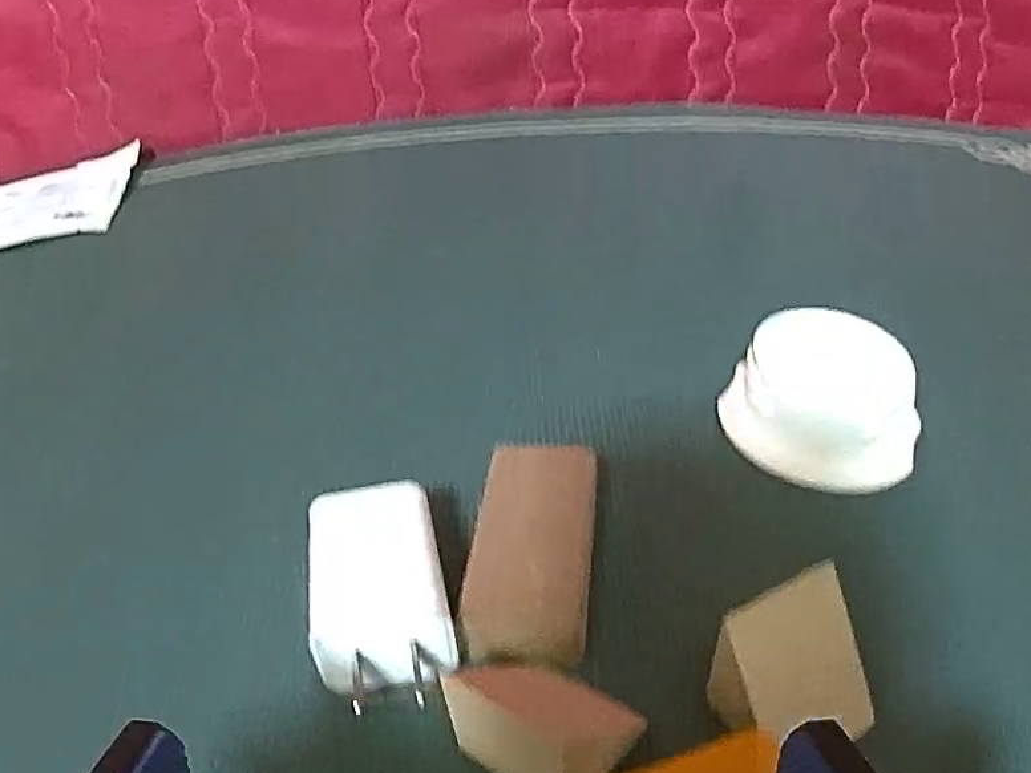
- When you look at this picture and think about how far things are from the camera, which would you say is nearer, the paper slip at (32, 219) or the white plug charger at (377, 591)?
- The white plug charger, it seems.
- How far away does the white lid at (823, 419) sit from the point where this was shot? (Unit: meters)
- Close to 0.209 meters.
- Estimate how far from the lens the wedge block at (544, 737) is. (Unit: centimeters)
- About 14.2 centimeters from the camera.
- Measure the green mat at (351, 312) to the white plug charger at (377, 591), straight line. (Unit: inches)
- roughly 6.1 inches
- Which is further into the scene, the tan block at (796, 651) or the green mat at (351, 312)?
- The green mat is the farther one.
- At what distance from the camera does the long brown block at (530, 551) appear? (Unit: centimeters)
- The camera is 18.6 centimeters from the long brown block at (530, 551).
